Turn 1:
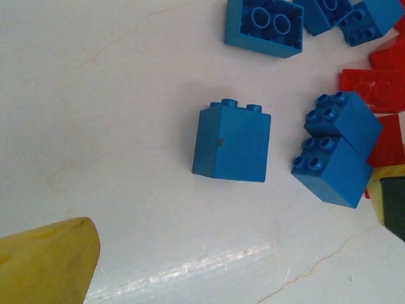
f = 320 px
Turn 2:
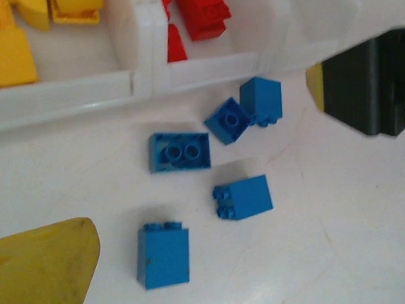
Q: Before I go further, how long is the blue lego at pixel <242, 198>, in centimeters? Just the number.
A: 5.0
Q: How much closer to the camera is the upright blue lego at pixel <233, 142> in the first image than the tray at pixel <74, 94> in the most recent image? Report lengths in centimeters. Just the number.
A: 4.9
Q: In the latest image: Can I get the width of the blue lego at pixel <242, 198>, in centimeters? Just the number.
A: 3.2
